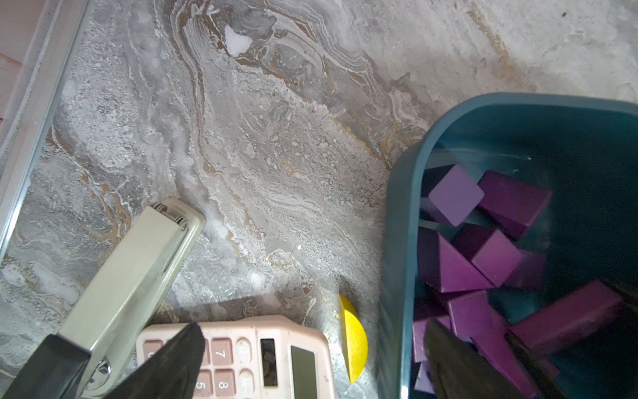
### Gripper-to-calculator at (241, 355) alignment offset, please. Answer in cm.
5.0 to the left, 6.8 down

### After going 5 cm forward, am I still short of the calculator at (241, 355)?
no

